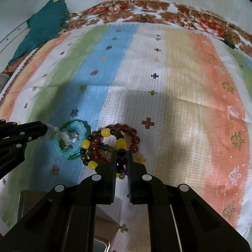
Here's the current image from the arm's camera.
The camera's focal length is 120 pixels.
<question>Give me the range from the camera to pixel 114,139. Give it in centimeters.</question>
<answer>18.6 centimeters</answer>
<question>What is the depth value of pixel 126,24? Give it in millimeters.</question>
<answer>375 millimeters</answer>
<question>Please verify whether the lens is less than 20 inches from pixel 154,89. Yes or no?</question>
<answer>yes</answer>
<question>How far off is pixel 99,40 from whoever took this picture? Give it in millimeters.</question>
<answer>330 millimeters</answer>
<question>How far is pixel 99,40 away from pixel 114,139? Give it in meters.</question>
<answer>0.359 meters</answer>
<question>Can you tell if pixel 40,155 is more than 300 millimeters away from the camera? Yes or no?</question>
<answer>no</answer>
